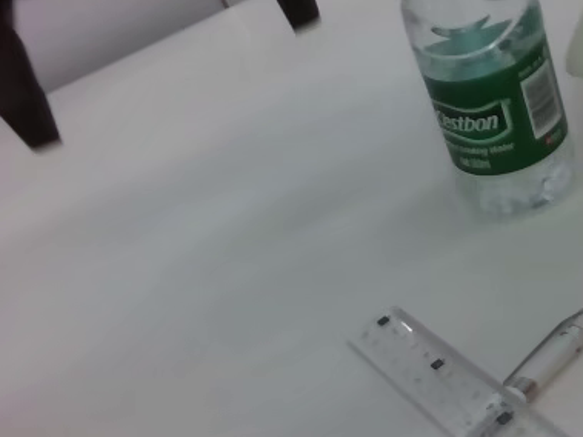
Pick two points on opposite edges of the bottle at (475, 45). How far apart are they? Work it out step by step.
Real size ≈ 5.8 cm
Opposite edges: (415, 60), (544, 28)
Size in the image = √((544 − 415)² + (60 − 28)²) = 133 px
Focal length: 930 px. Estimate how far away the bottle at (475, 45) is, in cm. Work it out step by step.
Distance = focal length × real size ÷ size in the image = 930 × 5.8 ÷ 133 = 40.6 cm
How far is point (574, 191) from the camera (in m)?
0.456
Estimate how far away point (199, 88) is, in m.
0.697
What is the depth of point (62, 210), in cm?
61.8
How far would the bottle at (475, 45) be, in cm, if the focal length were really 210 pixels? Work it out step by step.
Distance = focal length × real size ÷ size in the image = 210 × 5.8 ÷ 133 = 9.2 cm
